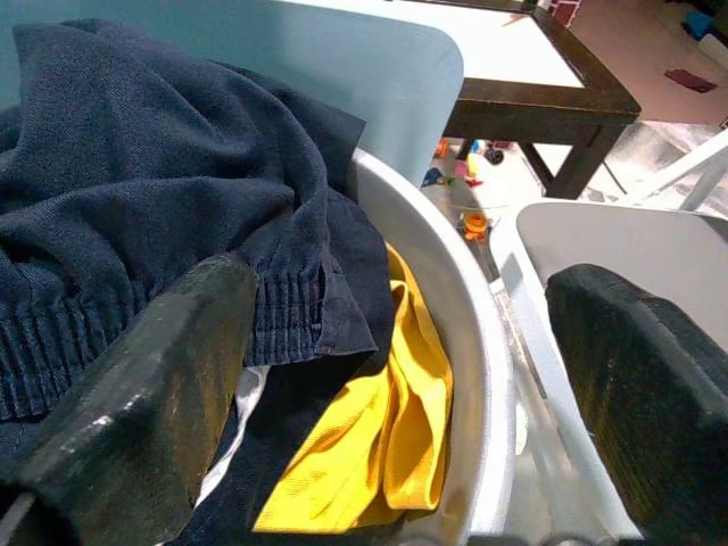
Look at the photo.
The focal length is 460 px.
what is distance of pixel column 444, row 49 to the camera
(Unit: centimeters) 31.2 centimeters
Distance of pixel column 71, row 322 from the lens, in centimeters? 13.0 centimeters
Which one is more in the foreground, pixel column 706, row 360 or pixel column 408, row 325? Pixel column 706, row 360
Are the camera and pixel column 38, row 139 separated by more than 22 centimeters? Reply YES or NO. NO
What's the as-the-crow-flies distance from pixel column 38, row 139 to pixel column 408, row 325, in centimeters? 18.4 centimeters
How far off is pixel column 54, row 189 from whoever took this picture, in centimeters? 13.8 centimeters
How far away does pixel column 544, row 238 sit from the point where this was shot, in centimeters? 50.8 centimeters
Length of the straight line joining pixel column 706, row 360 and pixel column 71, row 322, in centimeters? 14.6 centimeters
